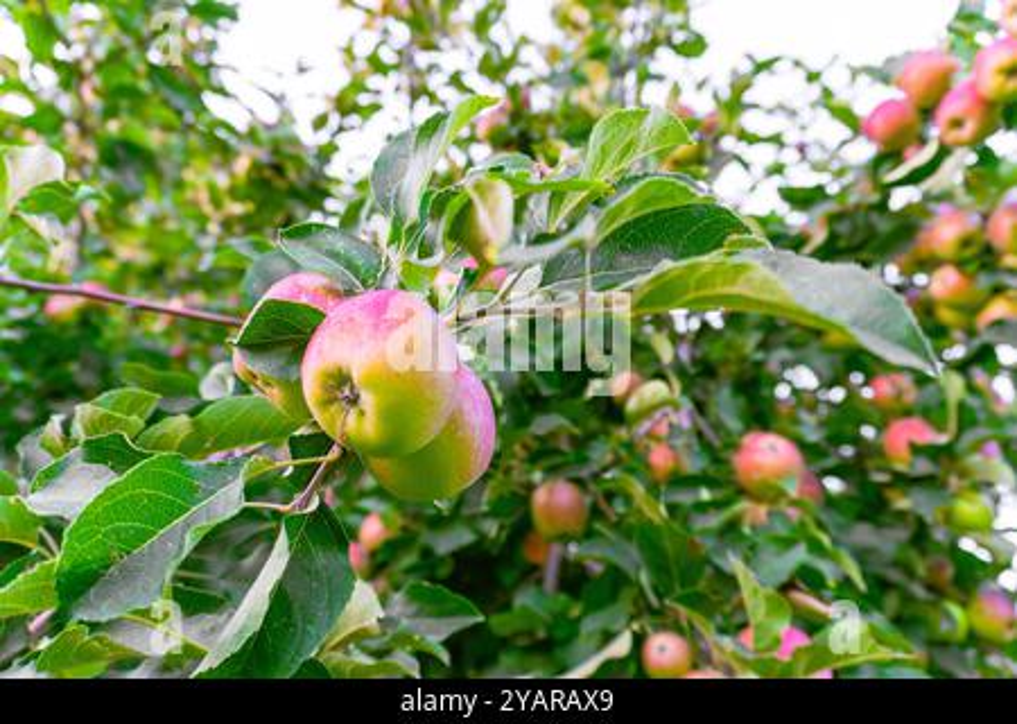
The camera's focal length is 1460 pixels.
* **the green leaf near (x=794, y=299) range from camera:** 457 mm
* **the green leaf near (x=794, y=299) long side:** 89 mm
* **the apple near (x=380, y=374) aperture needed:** 61 mm
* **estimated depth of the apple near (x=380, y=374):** 534 mm
